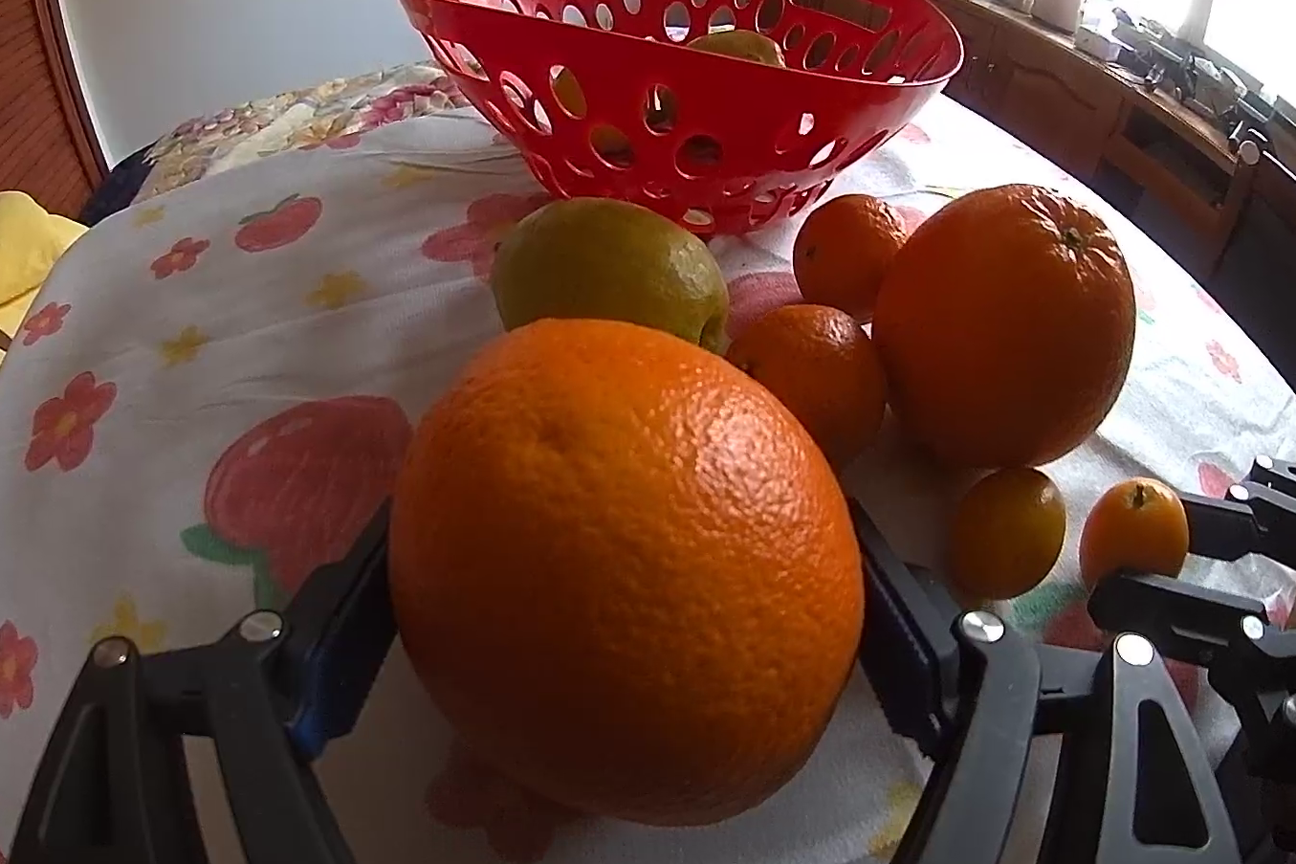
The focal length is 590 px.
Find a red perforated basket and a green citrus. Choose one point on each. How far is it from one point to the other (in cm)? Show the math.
Red perforated basket: at (676, 97), depth ≈ 14.9 cm
Green citrus: at (610, 274), depth ≈ 14.2 cm
Offset in the image plane ≈ 5.3 cm
Depth offset = 14.9 − 14.2 = 0.7 cm
Straight-line distance = √(offset in the image plane² + depth offset²) = √(5.3² + 0.7²) = 5.3 cm
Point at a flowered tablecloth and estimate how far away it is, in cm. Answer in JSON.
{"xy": [180, 326], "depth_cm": 19.9}
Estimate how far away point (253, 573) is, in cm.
12.9
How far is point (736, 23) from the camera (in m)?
0.311
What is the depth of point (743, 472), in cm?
7.5
